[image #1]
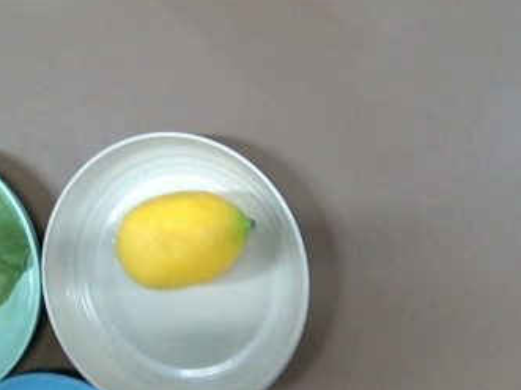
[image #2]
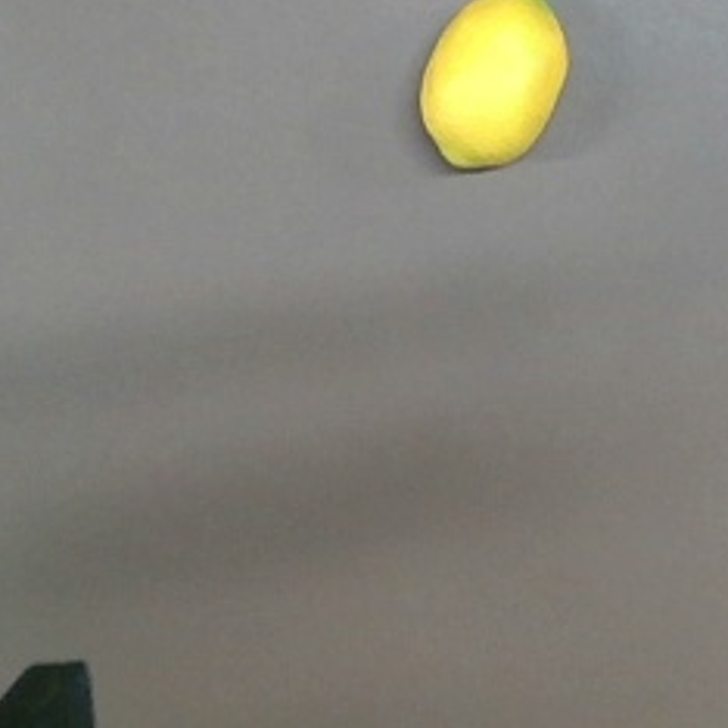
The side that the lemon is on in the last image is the right.
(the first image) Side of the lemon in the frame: left.
